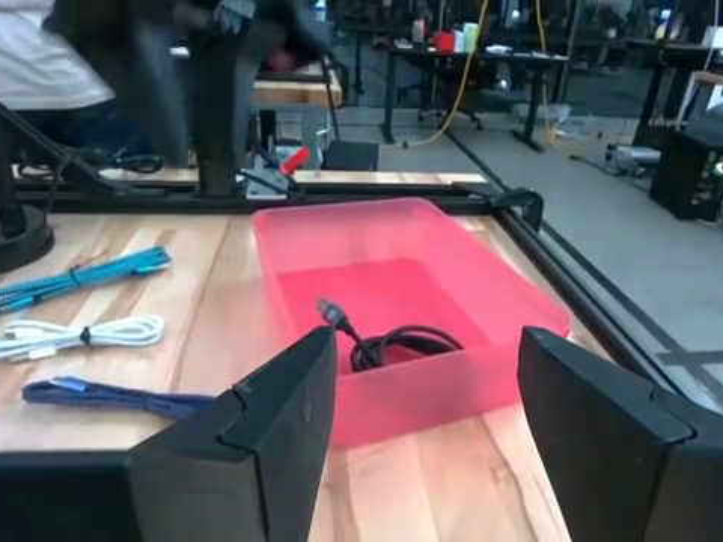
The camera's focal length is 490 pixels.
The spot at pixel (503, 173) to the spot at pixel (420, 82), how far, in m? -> That's roughly 1.873m.
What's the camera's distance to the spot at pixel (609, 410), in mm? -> Approximately 69mm.
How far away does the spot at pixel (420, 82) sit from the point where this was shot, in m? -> That's 4.951m.
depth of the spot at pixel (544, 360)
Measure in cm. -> Approximately 9.0cm.
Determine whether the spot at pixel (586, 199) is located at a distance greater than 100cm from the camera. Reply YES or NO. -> YES
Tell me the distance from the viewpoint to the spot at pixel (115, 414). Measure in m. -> Its depth is about 0.334m.
